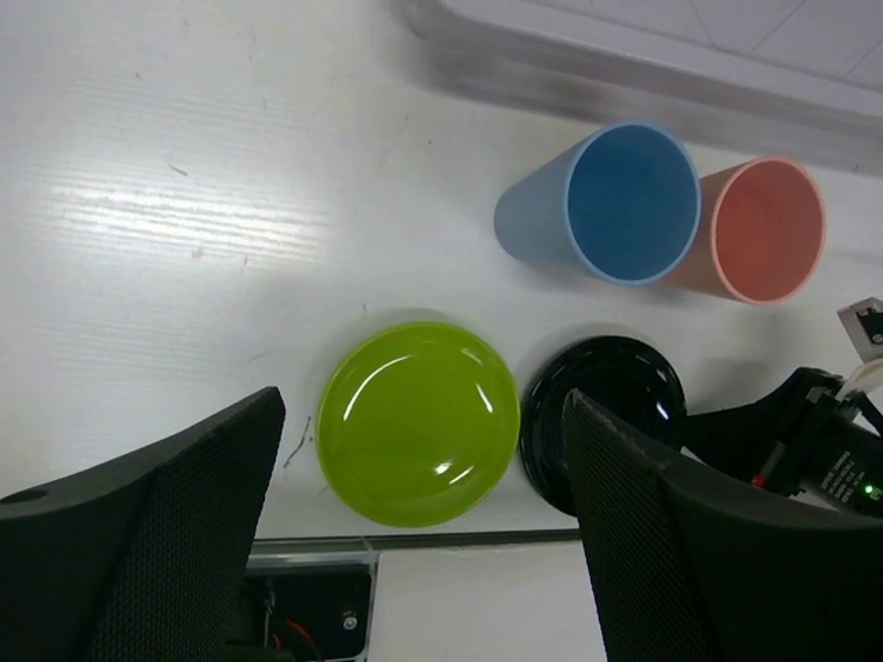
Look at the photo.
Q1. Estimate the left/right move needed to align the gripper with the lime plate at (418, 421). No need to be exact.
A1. Left by 0.01 m

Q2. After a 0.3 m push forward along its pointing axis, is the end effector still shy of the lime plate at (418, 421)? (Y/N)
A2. N

